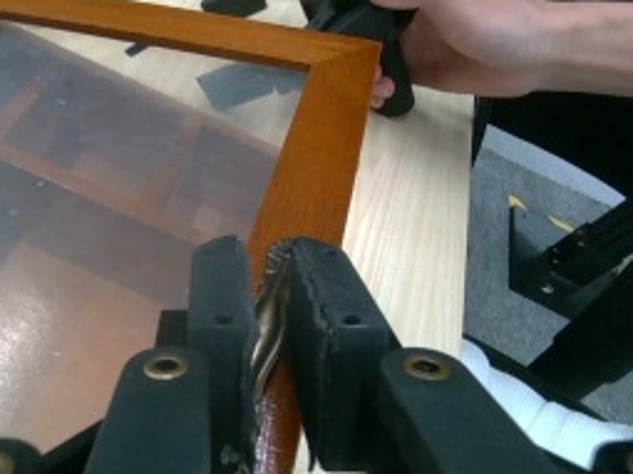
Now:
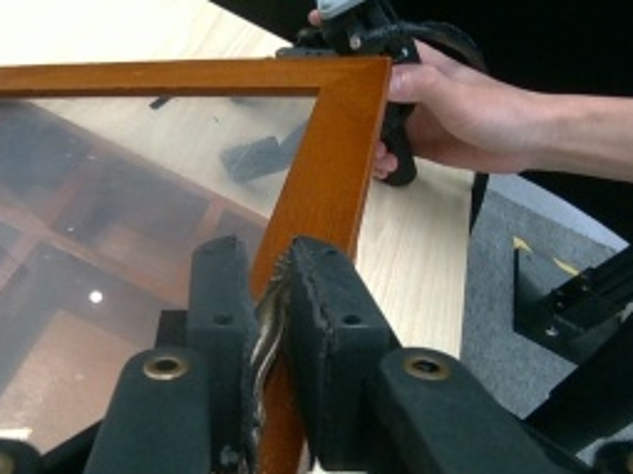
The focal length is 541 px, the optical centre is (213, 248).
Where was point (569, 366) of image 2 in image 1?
[563, 321]
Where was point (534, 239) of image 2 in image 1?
[529, 197]
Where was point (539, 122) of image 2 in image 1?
[550, 32]
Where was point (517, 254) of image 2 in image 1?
[512, 212]
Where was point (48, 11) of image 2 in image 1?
out of view
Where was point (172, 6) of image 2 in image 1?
out of view
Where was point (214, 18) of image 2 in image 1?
out of view
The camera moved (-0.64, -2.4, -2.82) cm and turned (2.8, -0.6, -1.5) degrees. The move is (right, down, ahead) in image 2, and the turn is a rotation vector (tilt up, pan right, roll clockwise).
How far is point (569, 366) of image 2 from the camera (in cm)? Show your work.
Same point in image 1: (563, 321)
Lens distortion: small
Without the rotation = (563, 321) rotated by (-2.8, 0.6, 1.5) degrees = (572, 358)
Shift in y = 358 − 366 = -8 px, too small to triangulate
Estimated depth ≈ 144.3 cm
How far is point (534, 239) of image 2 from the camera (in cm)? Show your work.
Same point in image 1: (529, 197)
Lens distortion: small
Without the rotation = (529, 197) rotated by (-2.8, 0.6, 1.5) degrees = (537, 232)
Shift in y = 232 − 239 = -7 px, too small to triangulate
Estimated depth ≈ 173.6 cm
